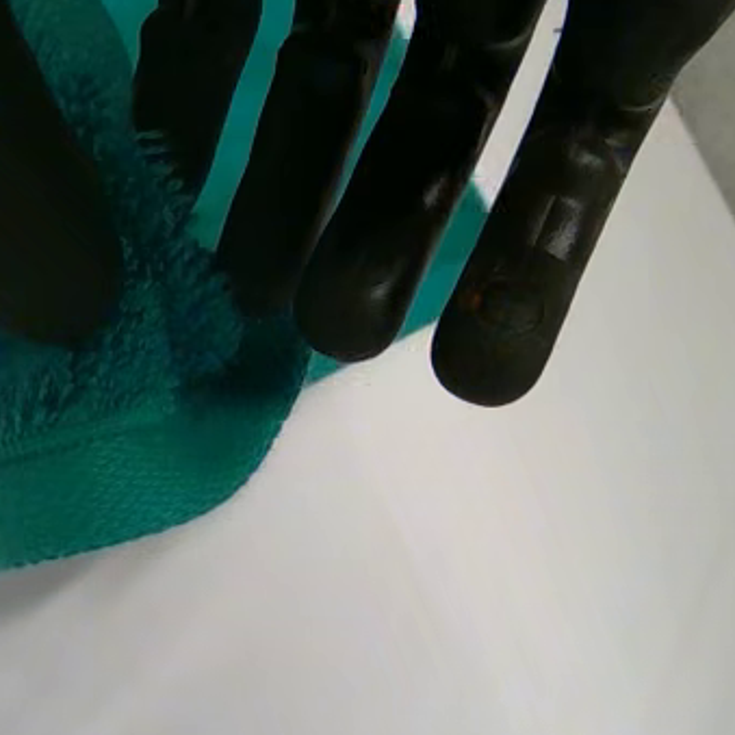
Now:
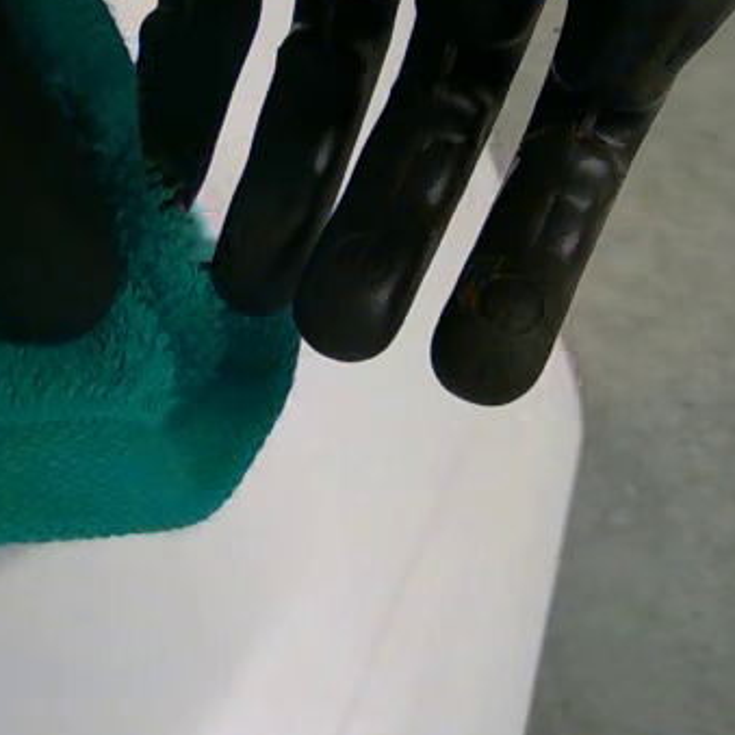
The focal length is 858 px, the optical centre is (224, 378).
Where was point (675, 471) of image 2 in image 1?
out of view
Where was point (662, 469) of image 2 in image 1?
out of view
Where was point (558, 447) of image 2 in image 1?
out of view
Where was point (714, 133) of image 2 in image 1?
out of view
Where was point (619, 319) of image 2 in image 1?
out of view
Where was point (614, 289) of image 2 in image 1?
out of view
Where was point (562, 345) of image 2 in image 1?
out of view
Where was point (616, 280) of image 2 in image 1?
out of view
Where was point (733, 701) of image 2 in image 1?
out of view
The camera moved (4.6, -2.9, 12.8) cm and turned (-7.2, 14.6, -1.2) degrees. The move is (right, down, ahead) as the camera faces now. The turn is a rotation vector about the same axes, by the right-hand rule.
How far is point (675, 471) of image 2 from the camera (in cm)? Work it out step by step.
Match in image 1: out of view, so can't triangulate
Depth ≈ 64.4 cm
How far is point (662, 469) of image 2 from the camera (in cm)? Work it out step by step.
Match in image 1: out of view, so can't triangulate
Depth ≈ 64.8 cm
